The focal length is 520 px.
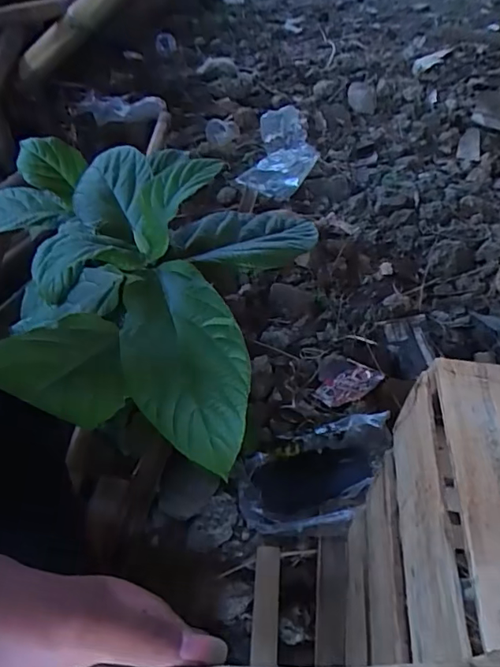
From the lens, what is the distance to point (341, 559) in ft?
2.290

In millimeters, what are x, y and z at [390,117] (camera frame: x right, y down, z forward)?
(415, -638, 1528)

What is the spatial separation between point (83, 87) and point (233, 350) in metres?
1.295

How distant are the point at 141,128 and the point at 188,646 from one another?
1321 millimetres

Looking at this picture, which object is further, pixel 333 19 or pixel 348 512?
pixel 333 19

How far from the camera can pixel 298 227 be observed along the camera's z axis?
682 mm

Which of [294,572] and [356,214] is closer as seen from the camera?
[294,572]

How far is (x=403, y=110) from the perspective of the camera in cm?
153.5

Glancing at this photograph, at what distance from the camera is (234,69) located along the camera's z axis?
1.718 meters

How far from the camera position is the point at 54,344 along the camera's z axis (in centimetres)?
51.9

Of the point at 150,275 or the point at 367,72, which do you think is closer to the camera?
the point at 150,275

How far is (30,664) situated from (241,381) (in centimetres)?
29.3

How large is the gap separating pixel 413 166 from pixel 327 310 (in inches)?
21.77

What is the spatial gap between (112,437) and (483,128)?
4.321ft

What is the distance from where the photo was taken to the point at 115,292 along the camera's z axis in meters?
0.553

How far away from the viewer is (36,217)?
0.683 m

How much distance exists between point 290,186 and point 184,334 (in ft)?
2.775

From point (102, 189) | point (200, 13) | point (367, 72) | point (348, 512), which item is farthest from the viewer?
point (200, 13)

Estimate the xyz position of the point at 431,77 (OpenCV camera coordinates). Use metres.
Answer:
(0.594, -0.837, 1.697)

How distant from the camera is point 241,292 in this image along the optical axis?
105.5 centimetres

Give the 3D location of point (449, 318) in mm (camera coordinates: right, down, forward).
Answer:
(392, -30, 1017)

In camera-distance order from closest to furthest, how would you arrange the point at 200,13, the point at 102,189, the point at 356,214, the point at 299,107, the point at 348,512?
the point at 102,189 → the point at 348,512 → the point at 356,214 → the point at 299,107 → the point at 200,13

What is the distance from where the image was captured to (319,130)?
1.492 m
